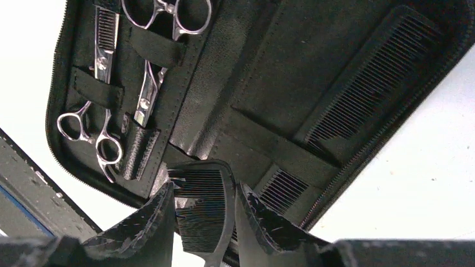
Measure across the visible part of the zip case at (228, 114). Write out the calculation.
Actual span ≈ 24.2 cm
Edges: (46, 114), (408, 114)
Span in the image = 408 - 46 = 362 px
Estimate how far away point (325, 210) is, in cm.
18.4
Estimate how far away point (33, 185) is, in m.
0.28
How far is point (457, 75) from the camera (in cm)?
15.2
